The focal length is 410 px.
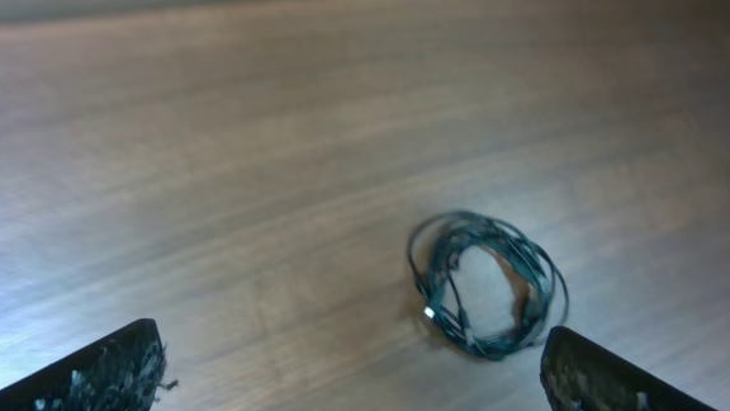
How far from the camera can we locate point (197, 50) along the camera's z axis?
0.398 metres

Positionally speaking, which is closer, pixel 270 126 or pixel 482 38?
pixel 270 126

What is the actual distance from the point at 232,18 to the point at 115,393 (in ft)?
1.379

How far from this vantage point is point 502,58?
1.691ft

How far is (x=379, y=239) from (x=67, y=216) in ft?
0.876

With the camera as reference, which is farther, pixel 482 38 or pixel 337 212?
pixel 482 38

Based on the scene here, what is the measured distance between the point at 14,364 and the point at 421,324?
1.057 ft

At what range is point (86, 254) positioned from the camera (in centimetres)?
32.3

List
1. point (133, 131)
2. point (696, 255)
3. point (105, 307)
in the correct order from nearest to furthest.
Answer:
point (105, 307) → point (133, 131) → point (696, 255)

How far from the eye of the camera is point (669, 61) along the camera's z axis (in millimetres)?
616

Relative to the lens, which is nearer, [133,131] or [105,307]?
[105,307]

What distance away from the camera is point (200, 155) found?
37.1 cm

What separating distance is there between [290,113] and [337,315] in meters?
0.201

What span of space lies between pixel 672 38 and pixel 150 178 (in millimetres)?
757

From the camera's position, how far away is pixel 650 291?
483 millimetres

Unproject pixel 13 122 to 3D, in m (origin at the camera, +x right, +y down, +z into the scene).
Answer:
(-0.294, -0.069, 0.332)

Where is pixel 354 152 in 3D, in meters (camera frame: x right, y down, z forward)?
(-0.011, -0.054, 0.418)

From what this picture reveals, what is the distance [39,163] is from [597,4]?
720mm

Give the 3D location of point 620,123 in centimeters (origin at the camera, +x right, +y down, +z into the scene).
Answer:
(33.9, -10.9, 54.7)

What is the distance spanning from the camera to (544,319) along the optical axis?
425 millimetres

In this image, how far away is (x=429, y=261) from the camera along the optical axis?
407mm

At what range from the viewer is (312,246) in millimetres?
379

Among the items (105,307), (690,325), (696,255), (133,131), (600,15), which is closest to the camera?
(105,307)
